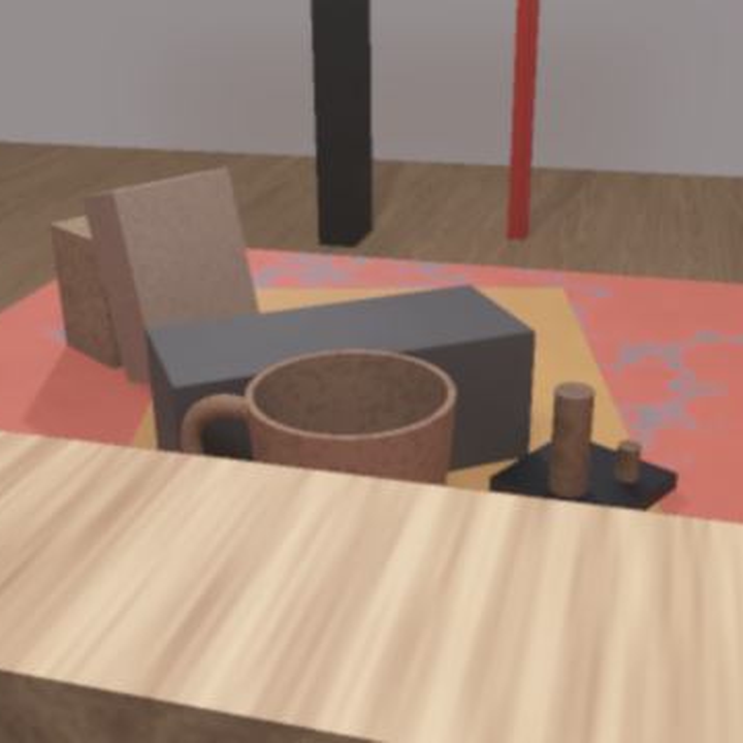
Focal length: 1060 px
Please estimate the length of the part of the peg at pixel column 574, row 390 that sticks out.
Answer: 2.1 inches.
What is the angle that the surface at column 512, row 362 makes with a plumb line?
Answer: 0°.
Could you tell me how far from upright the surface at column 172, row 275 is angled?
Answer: 15°.
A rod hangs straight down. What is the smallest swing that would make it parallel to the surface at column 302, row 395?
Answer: 4°.
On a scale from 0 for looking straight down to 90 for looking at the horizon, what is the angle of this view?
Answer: 66°.
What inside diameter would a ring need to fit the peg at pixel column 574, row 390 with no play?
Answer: 0.8 inches.
